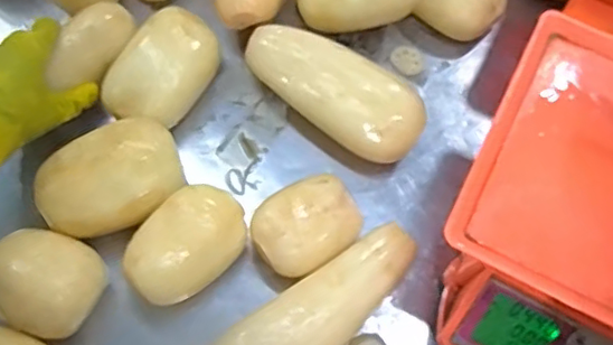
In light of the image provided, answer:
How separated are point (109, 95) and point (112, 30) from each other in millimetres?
64

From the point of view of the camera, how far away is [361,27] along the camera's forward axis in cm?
65.3

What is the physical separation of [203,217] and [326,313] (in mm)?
127

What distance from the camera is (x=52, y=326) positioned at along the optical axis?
20.31 inches

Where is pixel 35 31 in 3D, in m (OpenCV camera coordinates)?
(-0.238, -0.123, 0.575)

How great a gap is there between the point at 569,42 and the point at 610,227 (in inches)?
6.32

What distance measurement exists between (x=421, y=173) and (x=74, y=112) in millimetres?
327

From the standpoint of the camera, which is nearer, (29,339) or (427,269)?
(29,339)

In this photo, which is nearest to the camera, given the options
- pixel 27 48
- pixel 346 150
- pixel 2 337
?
pixel 2 337

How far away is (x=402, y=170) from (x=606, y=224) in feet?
0.648

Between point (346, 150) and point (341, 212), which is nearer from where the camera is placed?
point (341, 212)

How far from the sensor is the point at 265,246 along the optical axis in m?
0.553

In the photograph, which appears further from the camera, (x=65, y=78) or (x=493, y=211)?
(x=65, y=78)

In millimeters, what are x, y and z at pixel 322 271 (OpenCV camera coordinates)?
(14, 83, 547)

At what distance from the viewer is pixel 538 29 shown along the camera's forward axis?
1.804ft

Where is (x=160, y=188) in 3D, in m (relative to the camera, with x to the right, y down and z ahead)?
(-0.124, 0.014, 0.557)

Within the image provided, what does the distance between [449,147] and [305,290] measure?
212mm

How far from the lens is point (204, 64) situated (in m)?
0.622

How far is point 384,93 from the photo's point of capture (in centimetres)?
59.1

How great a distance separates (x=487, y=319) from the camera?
52.9cm

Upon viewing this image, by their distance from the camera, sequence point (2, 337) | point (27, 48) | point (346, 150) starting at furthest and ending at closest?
point (346, 150), point (27, 48), point (2, 337)

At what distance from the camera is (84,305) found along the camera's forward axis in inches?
20.67

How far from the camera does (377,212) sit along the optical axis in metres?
0.614
